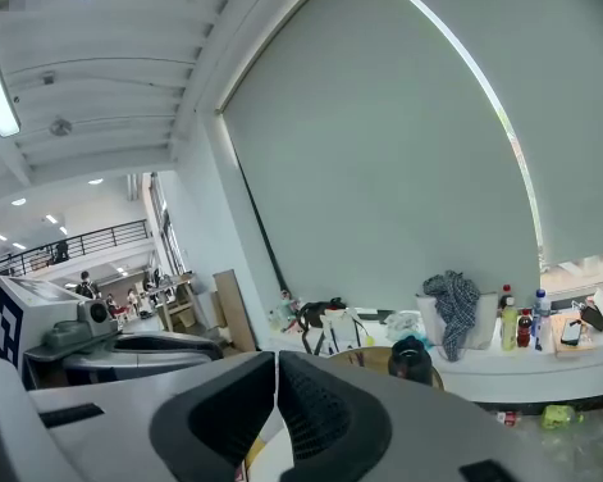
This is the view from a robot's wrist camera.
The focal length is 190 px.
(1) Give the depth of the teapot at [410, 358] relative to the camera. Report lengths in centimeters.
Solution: Roughly 47.3 cm.
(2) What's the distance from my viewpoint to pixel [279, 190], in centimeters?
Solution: Roughly 145.1 cm from the viewpoint.
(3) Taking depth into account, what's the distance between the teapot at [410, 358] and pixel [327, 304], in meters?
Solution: Estimated: 0.832 m.
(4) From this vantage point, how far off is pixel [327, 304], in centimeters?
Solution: About 128.5 cm from the camera.
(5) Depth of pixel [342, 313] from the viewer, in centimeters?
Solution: Pixel [342, 313] sits about 107.2 cm away.
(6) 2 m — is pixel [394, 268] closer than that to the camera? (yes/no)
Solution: yes
